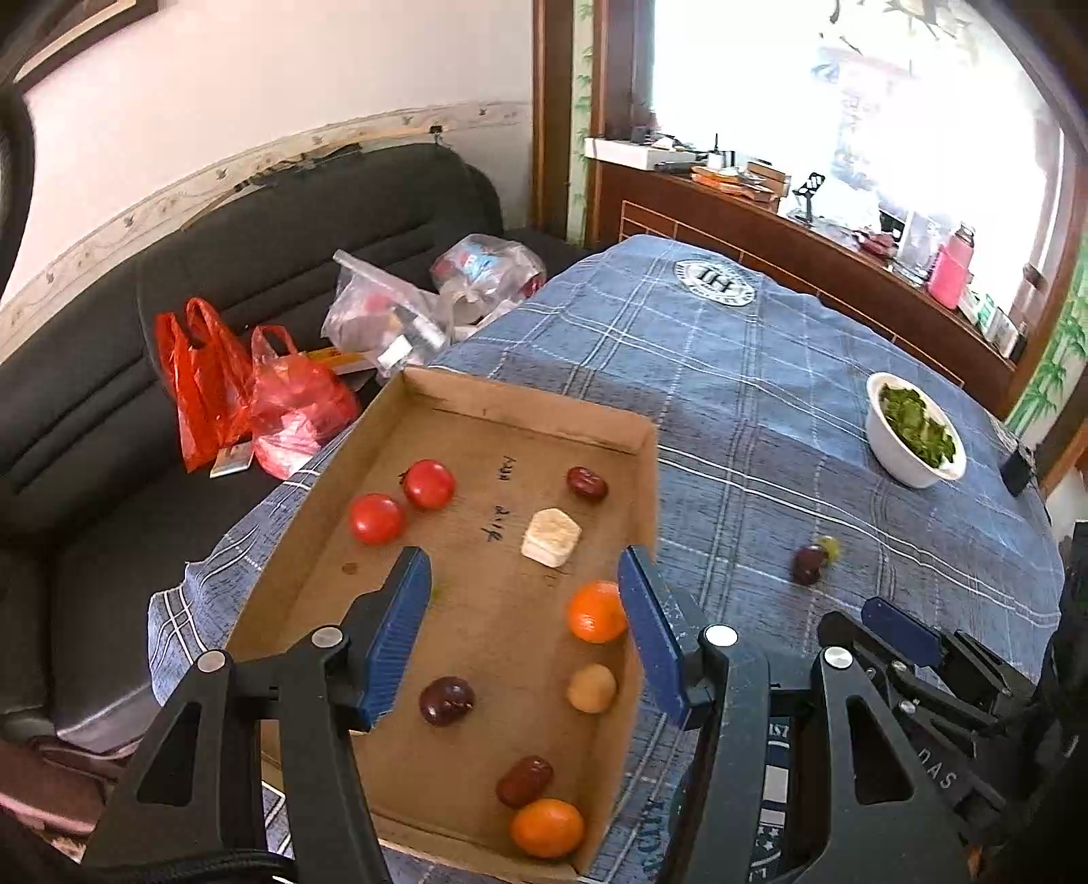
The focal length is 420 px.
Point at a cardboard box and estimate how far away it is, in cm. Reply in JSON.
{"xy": [493, 627], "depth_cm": 22.7}
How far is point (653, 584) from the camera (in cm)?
9.7
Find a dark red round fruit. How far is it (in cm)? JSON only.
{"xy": [428, 483], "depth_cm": 26.5}
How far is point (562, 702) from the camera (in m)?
0.199
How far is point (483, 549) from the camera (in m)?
0.262
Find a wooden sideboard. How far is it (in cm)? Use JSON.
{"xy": [632, 200], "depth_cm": 97.5}
